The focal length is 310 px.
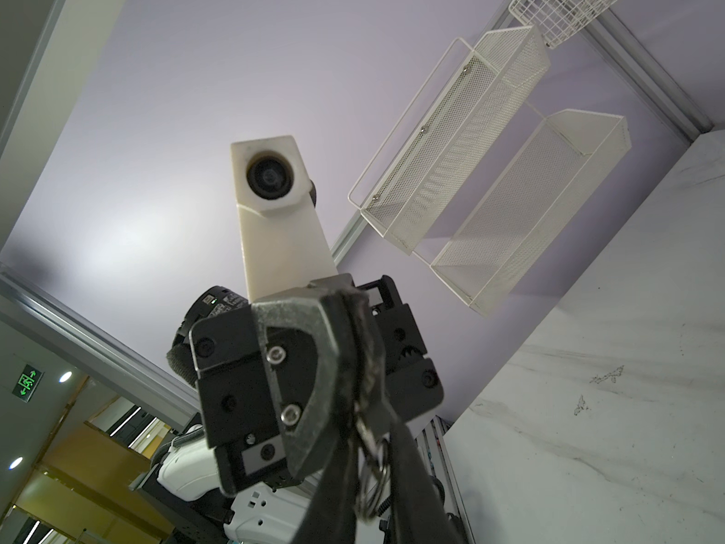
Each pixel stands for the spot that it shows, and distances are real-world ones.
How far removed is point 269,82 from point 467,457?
2.353 feet

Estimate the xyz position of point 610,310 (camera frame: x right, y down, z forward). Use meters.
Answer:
(0.391, 0.056, 0.477)

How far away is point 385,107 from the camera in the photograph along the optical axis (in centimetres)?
54.7

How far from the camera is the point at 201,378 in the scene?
5.18 inches

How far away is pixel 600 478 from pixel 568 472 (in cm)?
3.9

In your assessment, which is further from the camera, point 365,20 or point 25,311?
point 25,311

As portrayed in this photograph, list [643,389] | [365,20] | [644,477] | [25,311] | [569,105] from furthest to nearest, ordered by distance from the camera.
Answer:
[25,311] → [569,105] → [365,20] → [643,389] → [644,477]

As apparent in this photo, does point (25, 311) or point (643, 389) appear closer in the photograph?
point (643, 389)

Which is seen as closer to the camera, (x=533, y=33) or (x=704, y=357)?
(x=704, y=357)

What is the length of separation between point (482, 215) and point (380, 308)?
1.554ft

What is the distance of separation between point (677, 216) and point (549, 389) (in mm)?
321

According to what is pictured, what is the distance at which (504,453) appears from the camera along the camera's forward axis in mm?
495

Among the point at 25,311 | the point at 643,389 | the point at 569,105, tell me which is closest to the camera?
the point at 643,389

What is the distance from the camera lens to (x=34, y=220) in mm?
608

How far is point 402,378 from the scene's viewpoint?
0.139m

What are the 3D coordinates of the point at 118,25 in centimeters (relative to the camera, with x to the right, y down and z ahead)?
(-41.3, -39.3, 52.6)

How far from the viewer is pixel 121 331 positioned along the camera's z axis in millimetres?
662

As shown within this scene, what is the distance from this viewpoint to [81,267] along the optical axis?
24.81 inches

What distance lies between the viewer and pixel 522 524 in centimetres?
40.9

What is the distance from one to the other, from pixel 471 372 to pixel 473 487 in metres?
0.206

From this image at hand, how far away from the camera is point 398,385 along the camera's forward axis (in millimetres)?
137

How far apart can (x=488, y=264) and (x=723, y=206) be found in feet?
1.046

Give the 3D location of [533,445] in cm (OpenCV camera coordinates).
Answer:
(25.6, 24.2, 46.0)
